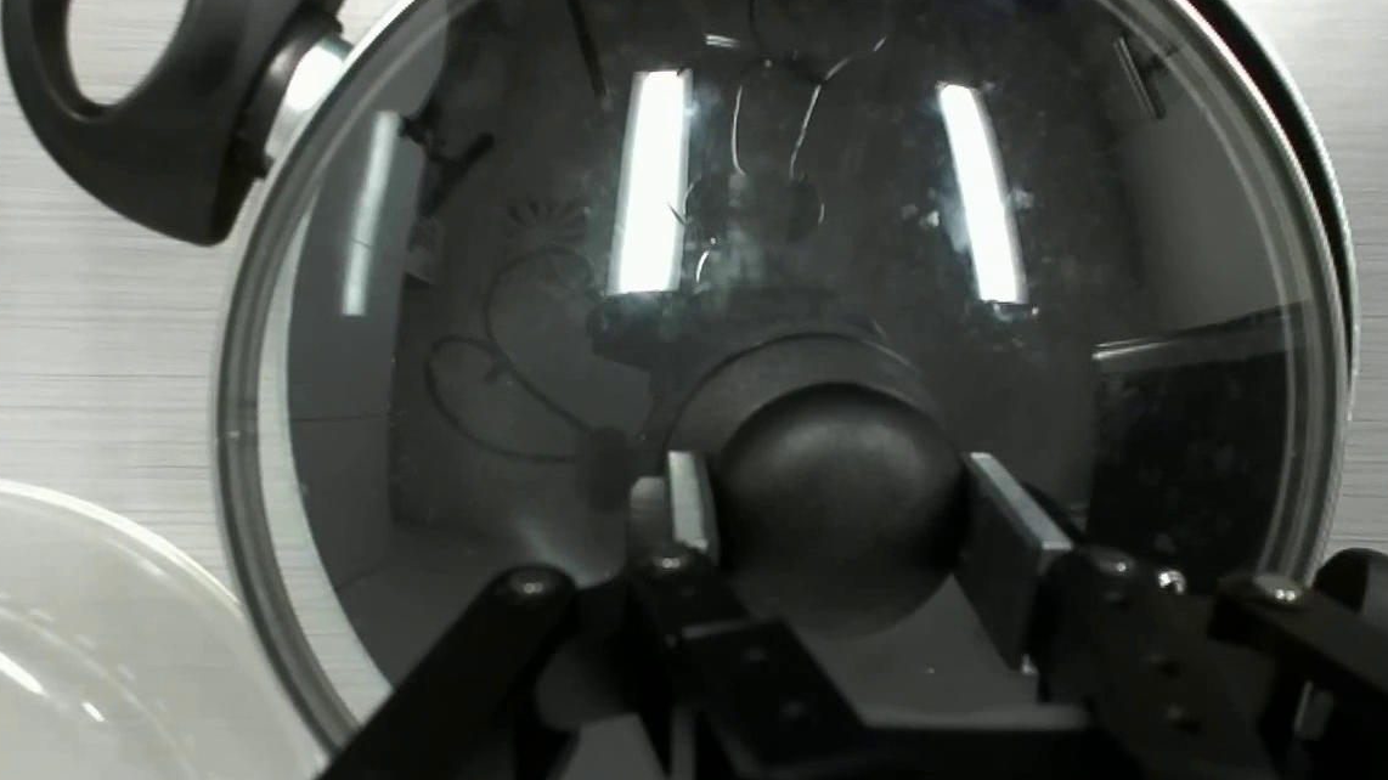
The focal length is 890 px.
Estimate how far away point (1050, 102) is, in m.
0.19
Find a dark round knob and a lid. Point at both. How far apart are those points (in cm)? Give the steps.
Dark round knob: at (838, 467), depth: about 14.8 cm
Lid: at (670, 199), depth: about 18.7 cm
Offset across the image: about 6.0 cm
Depth offset = 18.7 - 14.8 = 3.9 cm
Straight-line distance = sqrt(offset across the image^2 + depth offset^2) = sqrt(6.0^2 + 3.9^2) = 7.2 cm
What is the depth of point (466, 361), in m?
0.19
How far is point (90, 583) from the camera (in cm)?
31.1
